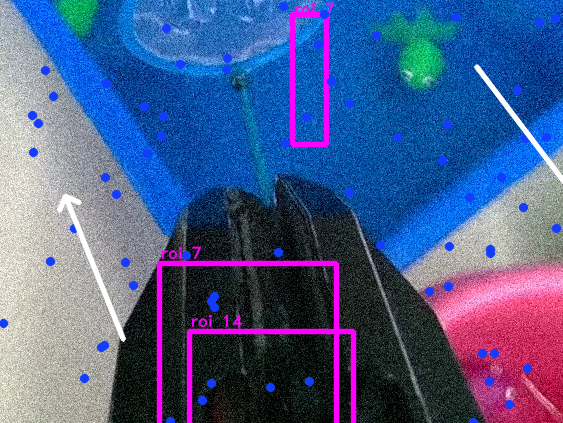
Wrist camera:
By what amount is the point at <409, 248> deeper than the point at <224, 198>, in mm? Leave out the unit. 64
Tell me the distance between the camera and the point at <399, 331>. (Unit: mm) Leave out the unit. 62
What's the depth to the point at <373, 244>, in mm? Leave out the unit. 71
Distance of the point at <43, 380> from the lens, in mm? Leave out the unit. 207
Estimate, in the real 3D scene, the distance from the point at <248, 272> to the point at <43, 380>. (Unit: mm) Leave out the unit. 174
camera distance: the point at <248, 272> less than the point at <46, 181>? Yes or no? Yes.
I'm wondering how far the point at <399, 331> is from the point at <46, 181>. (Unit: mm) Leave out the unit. 211
